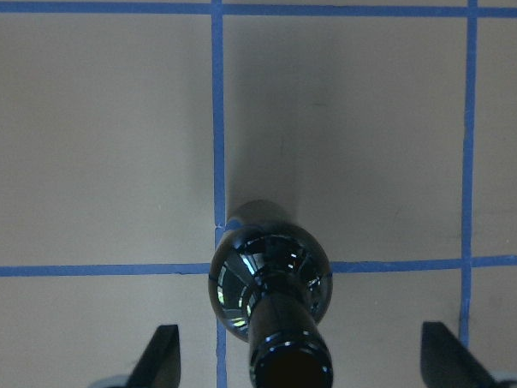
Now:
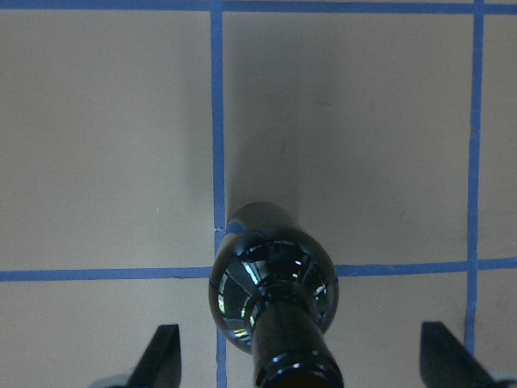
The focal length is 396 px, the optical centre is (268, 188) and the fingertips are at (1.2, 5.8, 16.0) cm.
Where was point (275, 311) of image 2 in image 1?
[270, 299]
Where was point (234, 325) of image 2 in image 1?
[232, 315]
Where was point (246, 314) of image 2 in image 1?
[244, 303]
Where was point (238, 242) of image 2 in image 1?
[236, 236]
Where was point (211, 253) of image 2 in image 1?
[212, 249]
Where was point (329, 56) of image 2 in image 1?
[327, 58]
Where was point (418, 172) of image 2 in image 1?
[413, 171]
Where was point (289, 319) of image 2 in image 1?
[283, 304]
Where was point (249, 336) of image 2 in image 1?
[247, 325]
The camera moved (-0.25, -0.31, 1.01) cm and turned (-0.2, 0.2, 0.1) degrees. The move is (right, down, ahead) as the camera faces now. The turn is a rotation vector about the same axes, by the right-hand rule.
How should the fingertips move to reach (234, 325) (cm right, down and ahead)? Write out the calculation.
Same point in image 1: (232, 315)
Lens distortion: small, but there's too little parallax to triangulate reliably
Depth ≈ 20.2 cm
Right of the camera = (x − centre x) × depth ÷ focal length = (234 − 268) × 20.2 ÷ 396 = -1.7 cm
Down from the camera = (y − centre y) × depth ÷ focal length = (325 − 188) × 20.2 ÷ 396 = 7.0 cm
From the fingertips = (right, down, depth) − fingertips = (-1.7, 7.0, 20.2) − (1.2, 5.8, 16.0) = (-2.9, 1.2, 4.2) cm
Between the fingers? no
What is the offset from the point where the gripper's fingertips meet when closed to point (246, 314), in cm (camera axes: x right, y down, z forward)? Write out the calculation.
Same point in image 1: (244, 303)
Lens distortion: small, but there's too little parallax to triangulate reliably
Depth ≈ 19.3 cm
Right of the camera = (x − centre x) × depth ÷ focal length = (246 − 268) × 19.3 ÷ 396 = -1.1 cm
Down from the camera = (y − centre y) × depth ÷ focal length = (314 − 188) × 19.3 ÷ 396 = 6.1 cm
From the fingertips = (right, down, depth) − fingertips = (-1.1, 6.1, 19.3) − (1.2, 5.8, 16.0) = (-2.3, 0.3, 3.3) cm
Between the fingers? no
